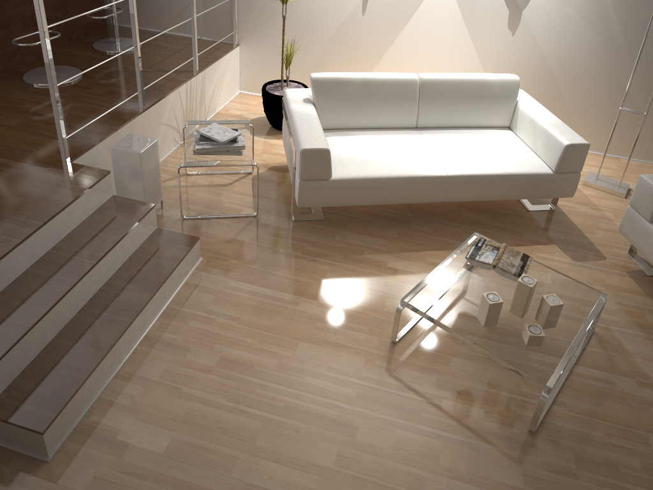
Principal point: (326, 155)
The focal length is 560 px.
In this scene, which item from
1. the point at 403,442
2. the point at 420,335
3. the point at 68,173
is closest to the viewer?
the point at 403,442

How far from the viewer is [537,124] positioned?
362 cm

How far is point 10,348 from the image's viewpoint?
2.09 metres

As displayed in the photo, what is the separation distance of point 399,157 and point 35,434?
228cm

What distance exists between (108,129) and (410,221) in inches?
76.2

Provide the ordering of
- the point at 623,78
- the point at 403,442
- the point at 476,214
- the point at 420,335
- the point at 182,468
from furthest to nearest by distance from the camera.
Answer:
the point at 623,78
the point at 476,214
the point at 420,335
the point at 403,442
the point at 182,468

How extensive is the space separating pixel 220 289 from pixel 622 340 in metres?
2.01

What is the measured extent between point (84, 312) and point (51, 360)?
0.87 ft

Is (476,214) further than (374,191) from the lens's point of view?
Yes

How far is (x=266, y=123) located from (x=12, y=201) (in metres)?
2.27

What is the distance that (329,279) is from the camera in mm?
2989

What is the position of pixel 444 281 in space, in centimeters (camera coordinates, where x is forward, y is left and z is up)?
(266, -56, -60)

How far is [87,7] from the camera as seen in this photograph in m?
4.83

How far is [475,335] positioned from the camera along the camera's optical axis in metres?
2.37

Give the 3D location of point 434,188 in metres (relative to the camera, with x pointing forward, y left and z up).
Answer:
(3.31, -0.64, -0.20)

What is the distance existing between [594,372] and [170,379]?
1893 millimetres

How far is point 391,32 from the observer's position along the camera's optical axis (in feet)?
14.9

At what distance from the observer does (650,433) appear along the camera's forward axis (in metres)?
2.29

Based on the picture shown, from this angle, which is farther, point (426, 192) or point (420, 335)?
point (426, 192)

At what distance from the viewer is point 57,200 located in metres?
2.67

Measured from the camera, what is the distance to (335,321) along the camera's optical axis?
272cm

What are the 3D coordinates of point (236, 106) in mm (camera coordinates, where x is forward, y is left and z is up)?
(4868, 787, 425)

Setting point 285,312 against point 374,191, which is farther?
point 374,191
